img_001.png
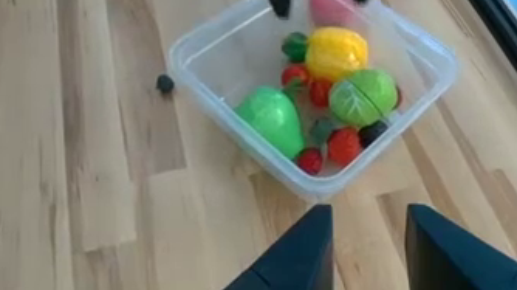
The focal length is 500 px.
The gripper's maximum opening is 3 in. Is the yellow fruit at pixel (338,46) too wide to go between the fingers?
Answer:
nope
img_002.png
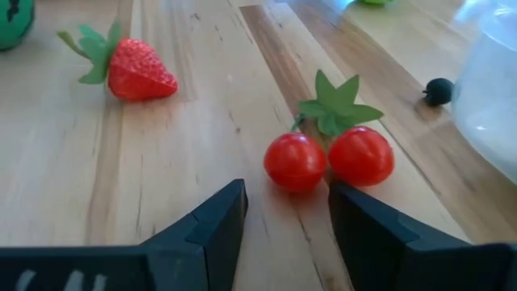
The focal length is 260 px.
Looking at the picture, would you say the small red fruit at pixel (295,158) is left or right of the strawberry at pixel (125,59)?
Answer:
right
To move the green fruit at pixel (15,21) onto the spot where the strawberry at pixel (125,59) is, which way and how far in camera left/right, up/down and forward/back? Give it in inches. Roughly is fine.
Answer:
4 in right, 1 in down and 1 in back
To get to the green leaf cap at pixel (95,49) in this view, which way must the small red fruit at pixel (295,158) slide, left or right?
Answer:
left
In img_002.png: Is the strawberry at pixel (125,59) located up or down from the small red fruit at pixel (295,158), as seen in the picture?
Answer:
up
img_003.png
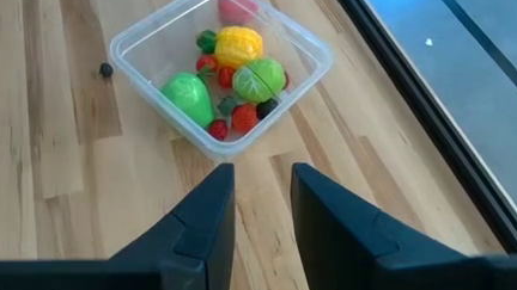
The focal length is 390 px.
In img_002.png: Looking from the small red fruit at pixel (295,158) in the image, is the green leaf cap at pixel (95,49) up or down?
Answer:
up
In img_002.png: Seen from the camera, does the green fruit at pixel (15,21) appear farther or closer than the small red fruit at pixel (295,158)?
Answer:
farther
